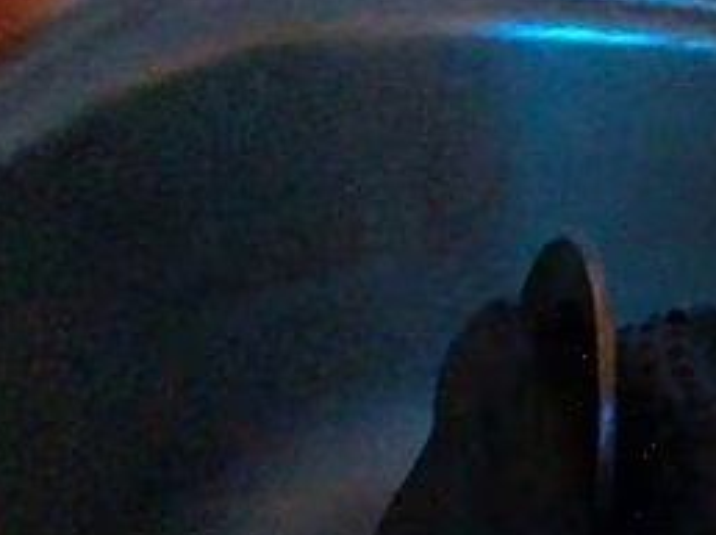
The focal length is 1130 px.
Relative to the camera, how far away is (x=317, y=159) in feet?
1.111

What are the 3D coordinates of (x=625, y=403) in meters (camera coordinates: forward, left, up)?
(0.080, -0.020, -0.010)

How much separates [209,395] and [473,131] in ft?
0.378

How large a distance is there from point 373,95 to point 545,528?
0.278 meters

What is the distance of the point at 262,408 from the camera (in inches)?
14.45

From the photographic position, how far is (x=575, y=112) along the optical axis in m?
0.328

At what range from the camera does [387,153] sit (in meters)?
0.342

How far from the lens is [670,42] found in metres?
0.313

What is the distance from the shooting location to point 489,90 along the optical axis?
0.333 metres

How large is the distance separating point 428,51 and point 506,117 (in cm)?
3.1

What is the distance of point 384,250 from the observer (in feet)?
1.165

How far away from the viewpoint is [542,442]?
73mm

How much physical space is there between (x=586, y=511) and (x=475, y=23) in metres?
0.276

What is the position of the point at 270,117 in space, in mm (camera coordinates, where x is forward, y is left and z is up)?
(330, 25, 43)

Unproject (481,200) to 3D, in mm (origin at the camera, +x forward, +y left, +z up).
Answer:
(346, -39, 20)

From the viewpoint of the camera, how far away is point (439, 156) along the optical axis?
1.124ft

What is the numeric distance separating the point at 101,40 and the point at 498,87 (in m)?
0.114
